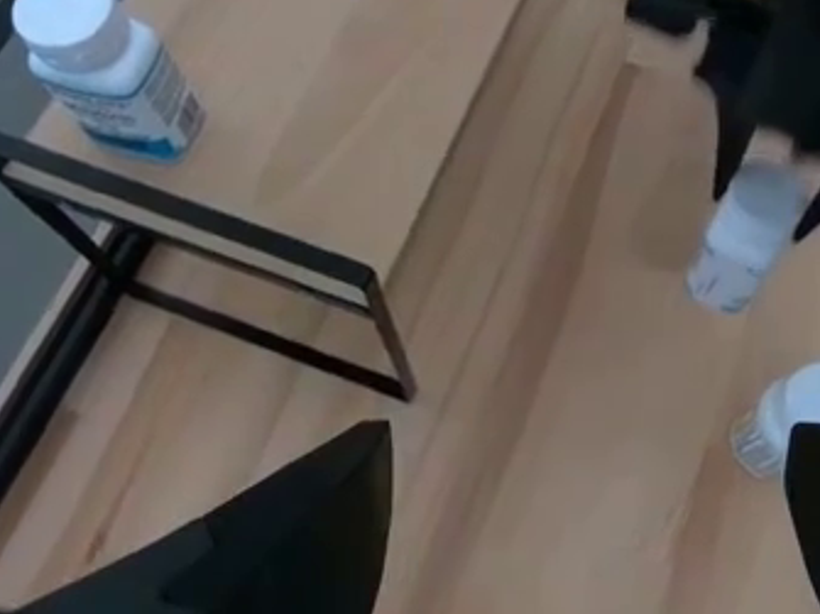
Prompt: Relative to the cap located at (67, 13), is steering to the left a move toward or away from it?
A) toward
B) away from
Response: A

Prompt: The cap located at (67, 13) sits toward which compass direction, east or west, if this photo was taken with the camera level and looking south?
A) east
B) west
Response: A

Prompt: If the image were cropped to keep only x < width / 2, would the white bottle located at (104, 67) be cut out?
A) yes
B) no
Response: B

